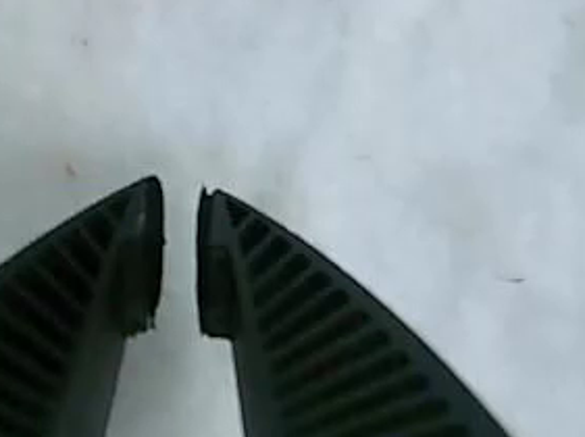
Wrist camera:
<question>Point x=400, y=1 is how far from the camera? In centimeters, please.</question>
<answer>18.4 cm</answer>
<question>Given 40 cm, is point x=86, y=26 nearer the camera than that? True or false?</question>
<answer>True</answer>
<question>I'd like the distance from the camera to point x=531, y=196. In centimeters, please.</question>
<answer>18.8 cm</answer>
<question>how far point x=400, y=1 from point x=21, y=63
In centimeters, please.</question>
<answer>7.4 cm</answer>
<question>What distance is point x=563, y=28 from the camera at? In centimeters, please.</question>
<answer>18.8 cm</answer>
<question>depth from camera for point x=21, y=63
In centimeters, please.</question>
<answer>16.9 cm</answer>
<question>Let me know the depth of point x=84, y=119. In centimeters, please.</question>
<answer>17.1 cm</answer>
